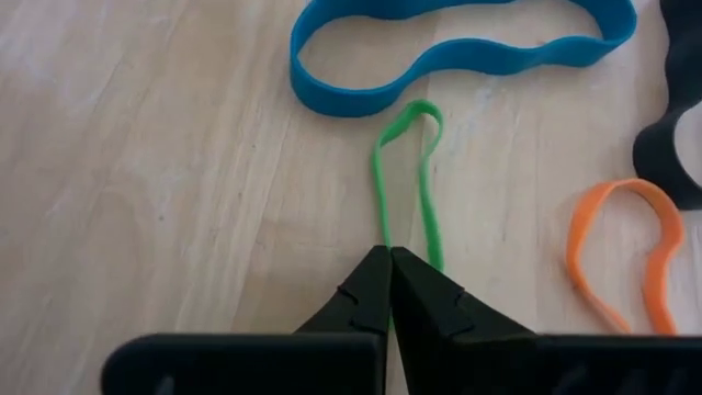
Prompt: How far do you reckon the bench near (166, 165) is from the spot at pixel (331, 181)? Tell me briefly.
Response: Around 48 millimeters.

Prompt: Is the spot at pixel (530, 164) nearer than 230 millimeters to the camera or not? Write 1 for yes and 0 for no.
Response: 1

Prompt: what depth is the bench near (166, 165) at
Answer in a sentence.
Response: I'd say 102 millimeters.

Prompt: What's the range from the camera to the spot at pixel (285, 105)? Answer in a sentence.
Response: Its depth is about 116 millimeters.

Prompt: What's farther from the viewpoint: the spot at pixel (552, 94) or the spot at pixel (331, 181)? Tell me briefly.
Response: Farther: the spot at pixel (552, 94)

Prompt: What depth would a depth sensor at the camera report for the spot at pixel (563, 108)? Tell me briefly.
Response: 138 millimeters.

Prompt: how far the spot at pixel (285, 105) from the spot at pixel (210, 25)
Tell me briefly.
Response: Looks like 37 millimeters.

